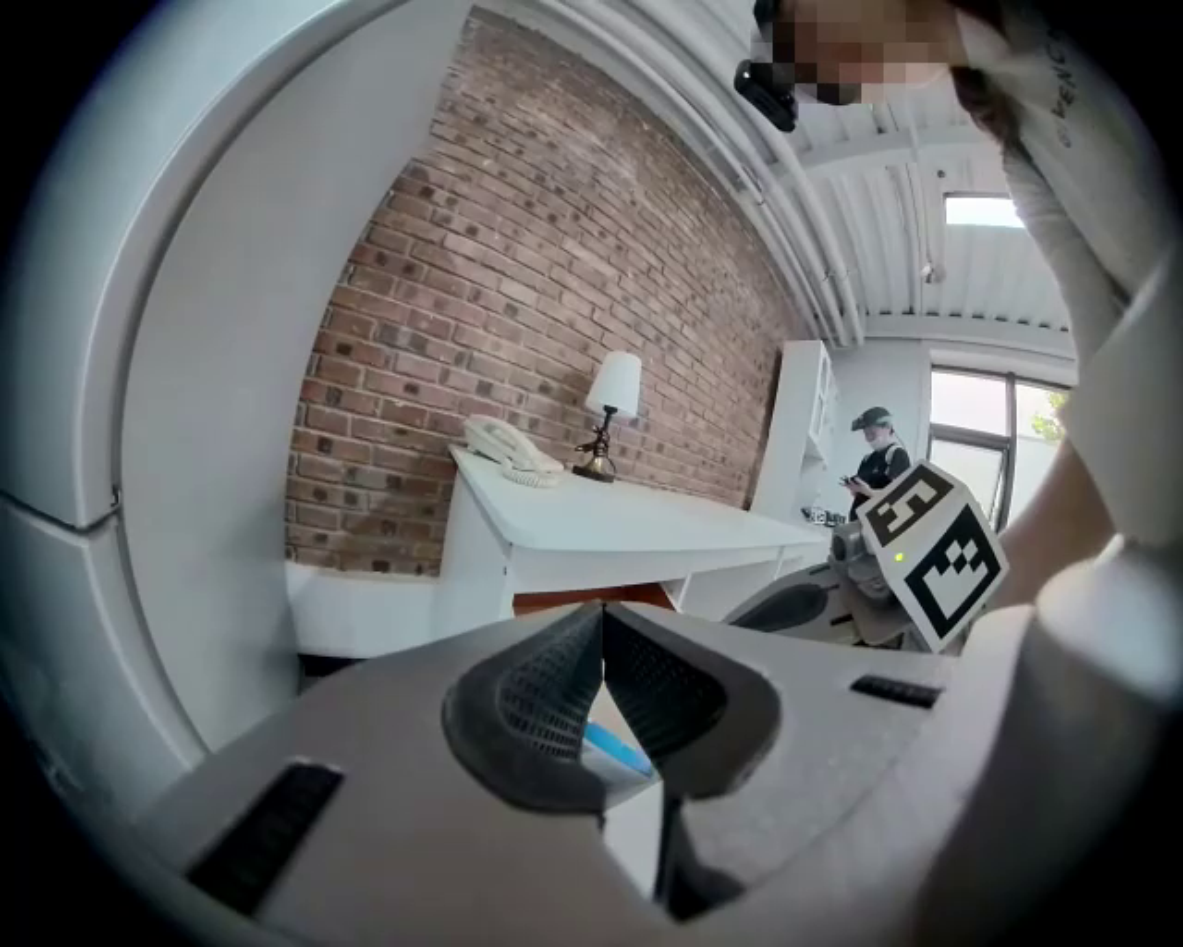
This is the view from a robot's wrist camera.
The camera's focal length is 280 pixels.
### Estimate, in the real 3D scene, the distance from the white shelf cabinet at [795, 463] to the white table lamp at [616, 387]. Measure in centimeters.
about 132 cm

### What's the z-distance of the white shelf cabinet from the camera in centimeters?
about 143 cm

